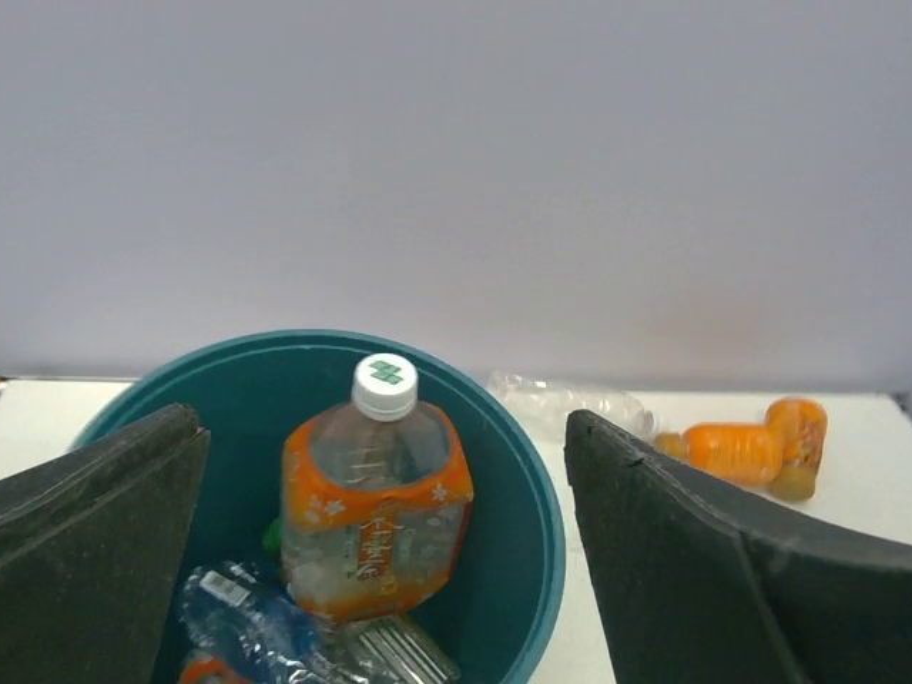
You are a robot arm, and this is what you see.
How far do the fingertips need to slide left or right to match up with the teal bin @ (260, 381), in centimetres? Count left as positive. +8.5
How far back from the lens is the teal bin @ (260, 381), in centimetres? 38.5
